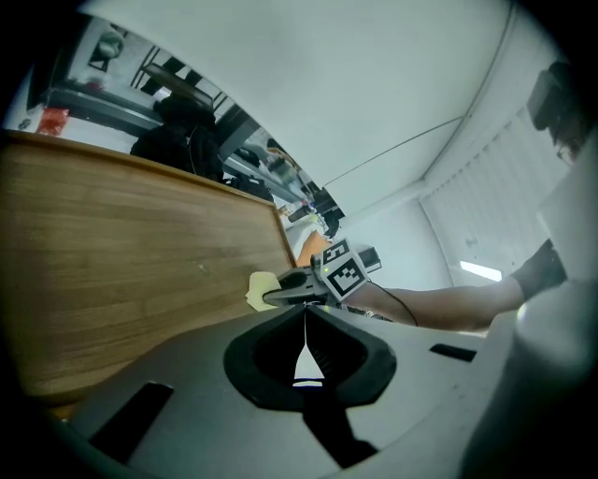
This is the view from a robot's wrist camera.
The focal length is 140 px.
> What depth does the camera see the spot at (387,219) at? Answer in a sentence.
Looking through the camera, the spot at (387,219) is about 299.3 centimetres away.
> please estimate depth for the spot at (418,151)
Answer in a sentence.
Looking through the camera, the spot at (418,151) is about 111.6 centimetres away.
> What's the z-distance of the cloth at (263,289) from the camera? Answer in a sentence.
From the viewpoint of this photo, the cloth at (263,289) is 25.4 centimetres away.
